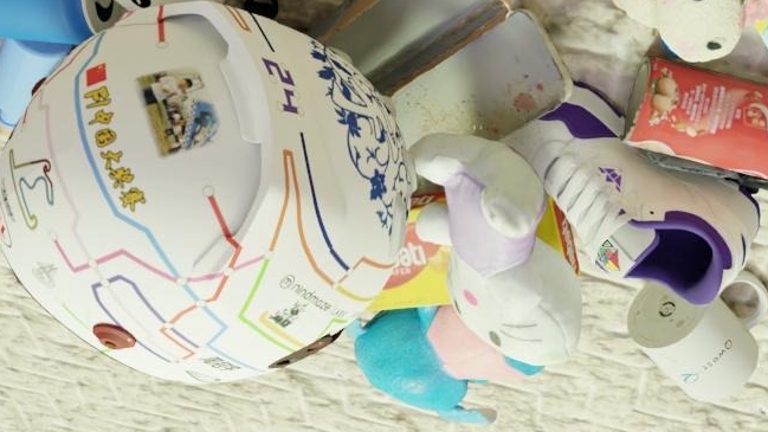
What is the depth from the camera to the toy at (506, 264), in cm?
82.3
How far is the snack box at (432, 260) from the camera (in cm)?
94.0
